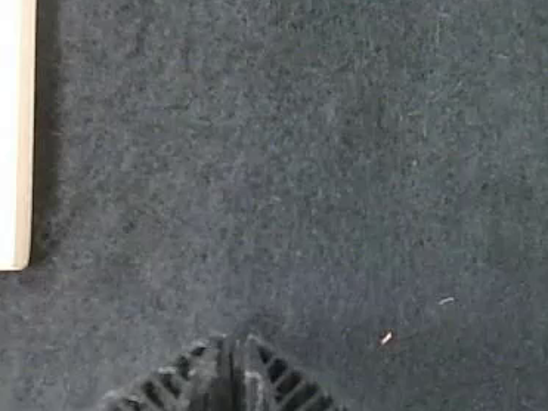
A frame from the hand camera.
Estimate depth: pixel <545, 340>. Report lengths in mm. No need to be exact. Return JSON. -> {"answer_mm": 132}
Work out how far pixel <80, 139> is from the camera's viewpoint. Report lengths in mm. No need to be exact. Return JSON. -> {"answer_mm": 143}
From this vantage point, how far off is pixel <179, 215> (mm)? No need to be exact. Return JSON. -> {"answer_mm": 140}
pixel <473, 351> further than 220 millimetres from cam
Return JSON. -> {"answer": false}
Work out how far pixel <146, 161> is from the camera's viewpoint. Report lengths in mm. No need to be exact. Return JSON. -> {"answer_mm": 142}
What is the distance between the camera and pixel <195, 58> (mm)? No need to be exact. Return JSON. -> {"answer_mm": 145}
